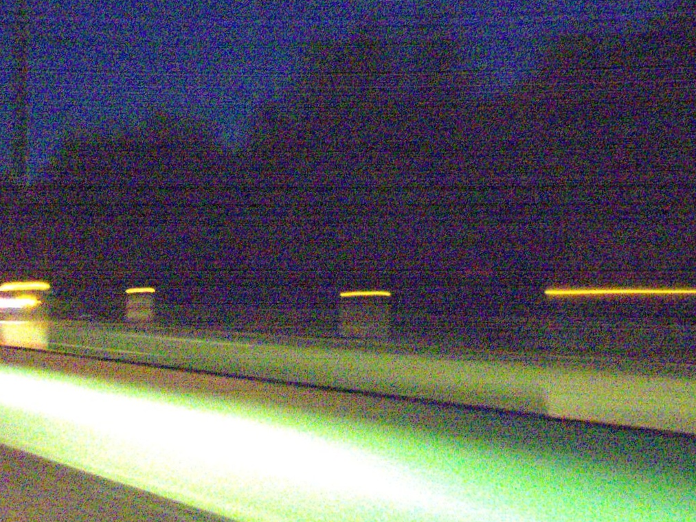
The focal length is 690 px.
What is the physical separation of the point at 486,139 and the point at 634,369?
57.2 ft

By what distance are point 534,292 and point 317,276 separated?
9.71m

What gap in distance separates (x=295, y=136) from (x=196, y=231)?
25.1 ft

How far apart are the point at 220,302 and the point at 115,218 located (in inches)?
851

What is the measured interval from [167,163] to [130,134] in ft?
25.9

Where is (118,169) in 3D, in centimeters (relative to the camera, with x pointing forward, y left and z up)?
(5045, 1734, 675)

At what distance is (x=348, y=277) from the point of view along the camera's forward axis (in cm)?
3015

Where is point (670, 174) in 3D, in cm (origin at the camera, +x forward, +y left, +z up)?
(2297, -1029, 271)

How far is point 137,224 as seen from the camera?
4397 cm

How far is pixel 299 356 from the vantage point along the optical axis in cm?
1539

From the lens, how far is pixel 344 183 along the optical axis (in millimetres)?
39287

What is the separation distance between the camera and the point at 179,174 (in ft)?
136

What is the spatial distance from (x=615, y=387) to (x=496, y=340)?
36.8ft

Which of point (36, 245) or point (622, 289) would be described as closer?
point (622, 289)

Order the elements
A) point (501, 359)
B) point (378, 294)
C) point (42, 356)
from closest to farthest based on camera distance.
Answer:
1. point (42, 356)
2. point (501, 359)
3. point (378, 294)

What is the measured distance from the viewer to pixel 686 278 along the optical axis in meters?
23.1

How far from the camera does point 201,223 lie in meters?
39.3

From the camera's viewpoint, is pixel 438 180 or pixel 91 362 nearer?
pixel 91 362

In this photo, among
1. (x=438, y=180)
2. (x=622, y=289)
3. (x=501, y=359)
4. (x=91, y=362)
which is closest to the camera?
(x=91, y=362)

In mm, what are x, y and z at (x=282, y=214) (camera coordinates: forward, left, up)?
(33140, 3226, 2184)

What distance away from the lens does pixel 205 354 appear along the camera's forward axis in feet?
49.1

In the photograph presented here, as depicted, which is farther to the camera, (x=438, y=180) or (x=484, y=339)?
(x=438, y=180)

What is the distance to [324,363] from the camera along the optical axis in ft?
44.6
